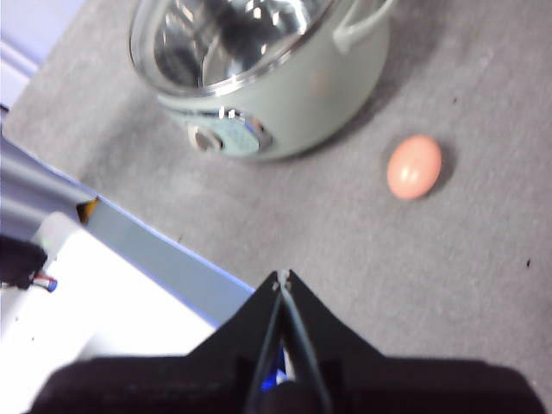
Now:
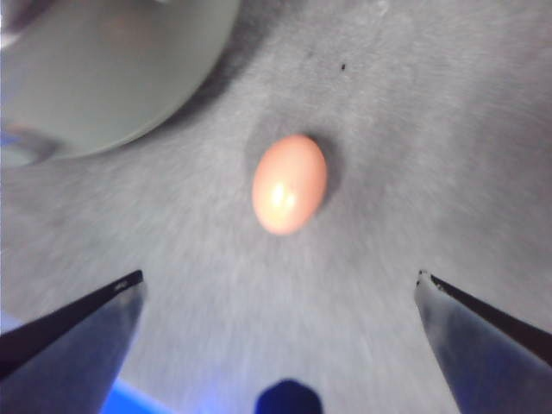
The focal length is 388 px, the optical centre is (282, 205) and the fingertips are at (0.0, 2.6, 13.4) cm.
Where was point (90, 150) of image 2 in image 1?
[286, 149]
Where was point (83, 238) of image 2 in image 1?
[269, 213]
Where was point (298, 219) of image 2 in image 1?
[419, 191]
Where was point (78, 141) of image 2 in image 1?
[283, 140]
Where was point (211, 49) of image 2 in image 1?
[361, 96]
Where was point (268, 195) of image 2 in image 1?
[397, 173]
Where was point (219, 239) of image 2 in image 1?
[360, 211]
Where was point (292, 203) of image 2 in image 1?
[415, 178]
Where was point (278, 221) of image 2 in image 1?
[404, 191]
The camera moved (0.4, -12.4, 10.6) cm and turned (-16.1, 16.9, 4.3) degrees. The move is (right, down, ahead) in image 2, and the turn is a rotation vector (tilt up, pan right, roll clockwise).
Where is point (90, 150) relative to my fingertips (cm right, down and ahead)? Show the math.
Match in image 1: (286, 149)
Lens distortion: small
Corrected for the turn = (286, 149) rotated by (16.1, -16.9, -4.3) degrees = (153, 28)
Disparity in y = 28 - 150 = -122 px
Pixels from centre = 28 - 205 = -177 px
Depth = (focal length * move down - pixels from centre * move ahead) / disparity = (388 * (-12.4) - (-177) * 10.6) / (-122) = (-4811.2 - (-1876.2)) / (-122) = -2935 / (-122) = 24.1 cm
Right of the camera = (x - centre x) * depth / focal length = (90 - 282) * 24.1 / 388 = -11.9 cm
Down from the camera = (y - centre y) * depth / focal length = (150 - 205) * 24.1 / 388 = -3.4 cm
From the fingertips = (right, down, depth) - fingertips = (-11.9, -3.4, 24.1) - (0.0, 2.6, 13.4) = (-11.9, -6.0, 10.7) cm
If I closed now, would that point be between the fingertips? no
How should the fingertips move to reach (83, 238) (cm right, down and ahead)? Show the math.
Match in image 1: (269, 213)
Lens distortion: small
Corrected for the turn = (269, 213) rotated by (16.1, -16.9, -4.3) degrees = (143, 104)
Disparity in y = 104 - 238 = -134 px
Pixels from centre = 104 - 205 = -101 px
Depth = (focal length * move down - pixels from centre * move ahead) / disparity = (388 * (-12.4) - (-101) * 10.6) / (-134) = (-4811.2 - (-1070.6)) / (-134) = -3740.6 / (-134) = 27.9 cm
Right of the camera = (x - centre x) * depth / focal length = (83 - 282) * 27.9 / 388 = -14.3 cm
Down from the camera = (y - centre y) * depth / focal length = (238 - 205) * 27.9 / 388 = 2.4 cm
From the fingertips = (right, down, depth) - fingertips = (-14.3, 2.4, 27.9) - (0.0, 2.6, 13.4) = (-14.3, -0.2, 14.5) cm
If I closed now, would that point be between the fingertips? no
